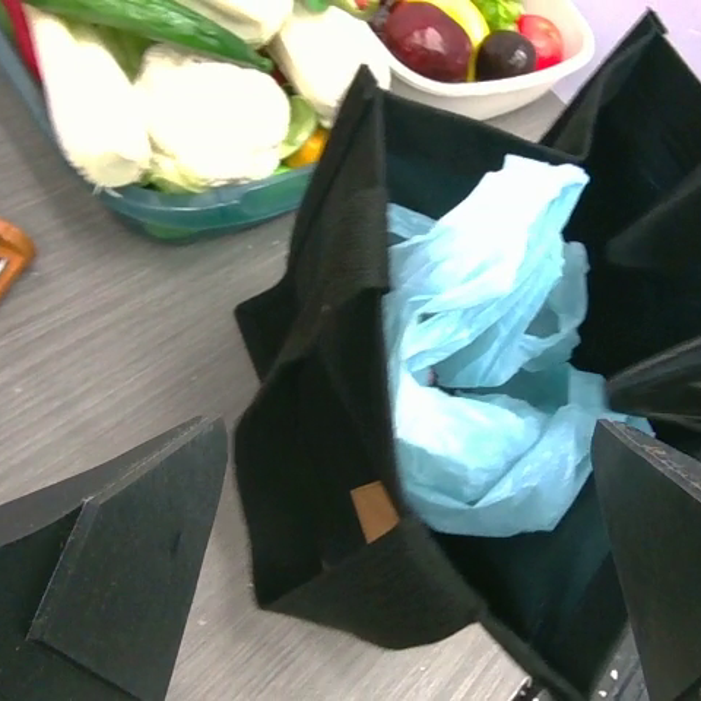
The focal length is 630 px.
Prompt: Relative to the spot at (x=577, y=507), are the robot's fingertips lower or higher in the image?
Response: higher

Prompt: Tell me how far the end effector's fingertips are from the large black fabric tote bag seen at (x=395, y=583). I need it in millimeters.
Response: 78

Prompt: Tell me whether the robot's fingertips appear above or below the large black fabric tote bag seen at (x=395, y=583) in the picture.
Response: above

